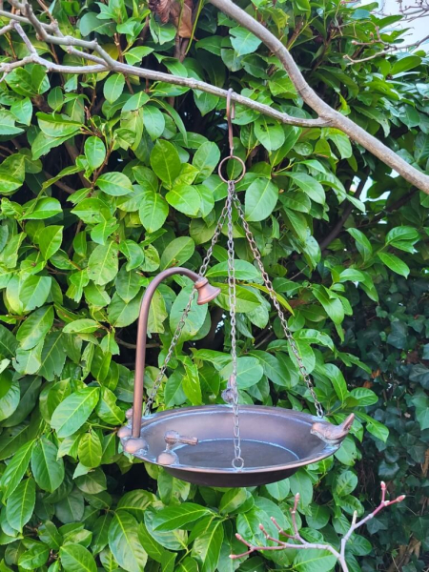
Input: Edge to edge, how wide is the curved faucet spout? (Unit: mm)
Output: 89 millimetres.
Input: How long is the curved faucet spout in reality? (Unit: mm)
Output: 224 millimetres.
Input: What would a ruler say the hook at top of chain @ <231, 141> is, lengthwise? (Unit: mm)
Output: 124 millimetres.
Input: Tell me the width of the small bird figurine @ <333, 430> in the real world. (Unit: mm)
Output: 27 millimetres.
Input: Estimate the actual length of the shallow metal dish. (Unit: mm)
Output: 294 millimetres.
